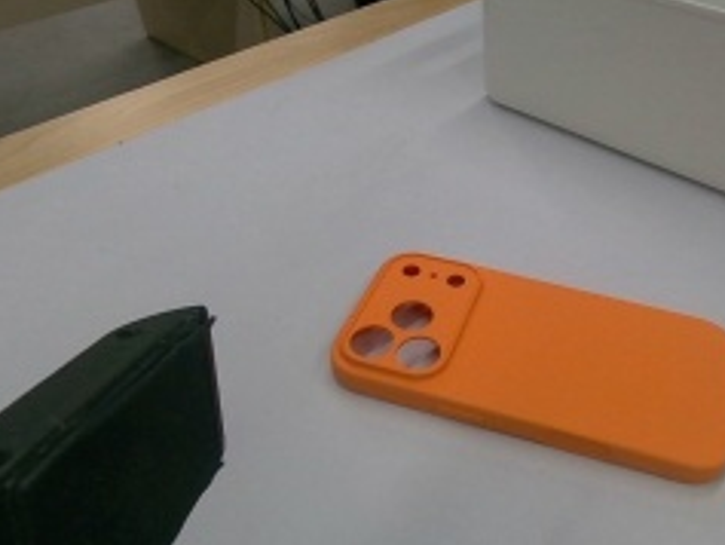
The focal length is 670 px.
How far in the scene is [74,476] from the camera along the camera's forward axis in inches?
2.56

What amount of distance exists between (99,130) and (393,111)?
19.3 centimetres

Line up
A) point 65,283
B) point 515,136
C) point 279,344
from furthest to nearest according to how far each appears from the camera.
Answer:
point 515,136 → point 65,283 → point 279,344

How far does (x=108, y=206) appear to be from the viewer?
1.185ft

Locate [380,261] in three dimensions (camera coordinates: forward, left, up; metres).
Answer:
(0.314, -0.010, 0.005)

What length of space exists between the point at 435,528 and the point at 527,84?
0.272 m

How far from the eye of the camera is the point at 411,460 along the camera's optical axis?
232 mm

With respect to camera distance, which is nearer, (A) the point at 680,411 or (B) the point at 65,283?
(A) the point at 680,411

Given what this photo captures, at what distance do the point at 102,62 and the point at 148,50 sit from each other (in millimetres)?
126

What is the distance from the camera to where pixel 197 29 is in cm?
185.1

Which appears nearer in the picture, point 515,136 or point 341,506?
point 341,506

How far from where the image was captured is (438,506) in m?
0.218

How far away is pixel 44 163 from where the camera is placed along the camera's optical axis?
1.424 ft

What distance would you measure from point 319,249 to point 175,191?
93mm

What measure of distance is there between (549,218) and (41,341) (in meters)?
0.233

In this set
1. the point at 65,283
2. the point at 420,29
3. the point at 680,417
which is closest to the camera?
the point at 680,417

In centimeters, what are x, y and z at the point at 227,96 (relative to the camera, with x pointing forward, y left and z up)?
(49.2, 9.2, 12.4)

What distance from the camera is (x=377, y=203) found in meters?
0.349

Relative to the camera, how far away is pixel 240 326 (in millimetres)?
289

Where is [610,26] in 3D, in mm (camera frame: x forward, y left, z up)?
(328, -127, 127)

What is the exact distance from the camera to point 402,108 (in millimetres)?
424

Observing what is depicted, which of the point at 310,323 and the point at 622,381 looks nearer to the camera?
the point at 622,381

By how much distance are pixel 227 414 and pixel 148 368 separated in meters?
0.184
